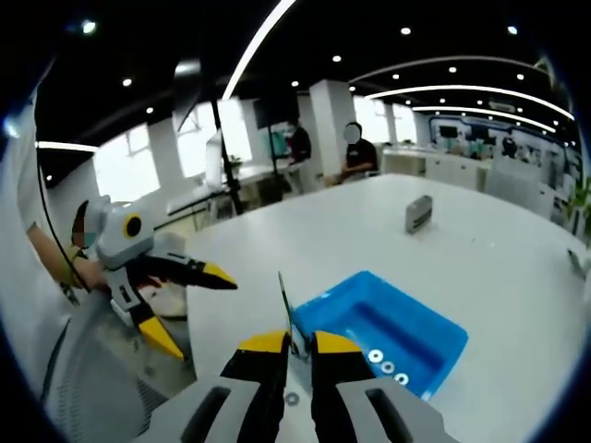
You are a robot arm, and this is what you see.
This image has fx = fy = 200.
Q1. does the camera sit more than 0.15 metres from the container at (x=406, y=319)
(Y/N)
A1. Y

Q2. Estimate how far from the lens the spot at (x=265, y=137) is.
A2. 1.87 metres

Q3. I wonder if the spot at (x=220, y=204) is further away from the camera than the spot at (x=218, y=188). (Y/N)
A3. Y

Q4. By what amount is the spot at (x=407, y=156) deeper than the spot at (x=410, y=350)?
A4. 2.37 metres

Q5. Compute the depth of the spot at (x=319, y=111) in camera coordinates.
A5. 3.54 metres

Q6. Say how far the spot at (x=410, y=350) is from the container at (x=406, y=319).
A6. 0.04 metres

